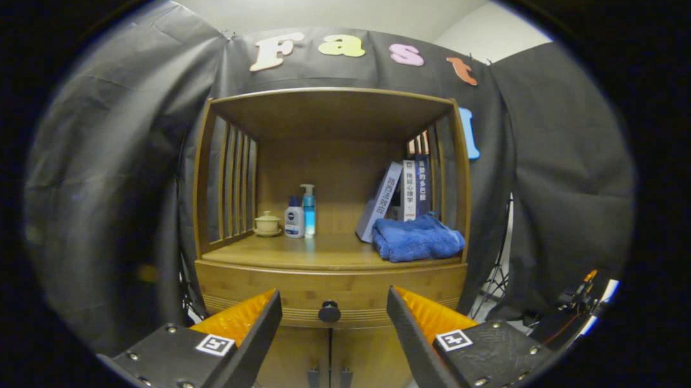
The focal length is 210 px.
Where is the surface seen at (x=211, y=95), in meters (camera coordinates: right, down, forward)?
(-0.533, -0.483, 0.634)

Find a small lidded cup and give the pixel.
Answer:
(267, 224)

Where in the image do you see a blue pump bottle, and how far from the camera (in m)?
[308,211], 0.593 m

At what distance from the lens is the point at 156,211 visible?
51.8cm

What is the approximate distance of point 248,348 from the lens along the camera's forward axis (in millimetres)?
59

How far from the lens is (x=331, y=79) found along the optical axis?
0.693 metres

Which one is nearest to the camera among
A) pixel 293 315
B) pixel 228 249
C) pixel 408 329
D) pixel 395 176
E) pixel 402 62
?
pixel 408 329

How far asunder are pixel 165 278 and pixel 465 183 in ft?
3.225

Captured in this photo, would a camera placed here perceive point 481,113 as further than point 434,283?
Yes

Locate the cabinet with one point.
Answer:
(330, 243)

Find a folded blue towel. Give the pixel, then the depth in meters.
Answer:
(416, 238), 0.336 meters

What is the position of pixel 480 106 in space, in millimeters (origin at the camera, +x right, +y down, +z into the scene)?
(639, -493, 755)

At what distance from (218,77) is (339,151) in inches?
26.41

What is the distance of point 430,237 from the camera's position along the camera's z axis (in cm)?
33.6

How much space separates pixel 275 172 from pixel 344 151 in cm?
24.0

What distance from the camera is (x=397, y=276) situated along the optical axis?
30.5 centimetres

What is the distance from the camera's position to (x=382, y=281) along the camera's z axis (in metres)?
0.304

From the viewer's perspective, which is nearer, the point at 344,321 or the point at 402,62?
the point at 344,321

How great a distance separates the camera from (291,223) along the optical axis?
56.6 cm

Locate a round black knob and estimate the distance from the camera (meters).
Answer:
(329,311), 0.270 meters

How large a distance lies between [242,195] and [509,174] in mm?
1124

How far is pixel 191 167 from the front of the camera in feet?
2.005
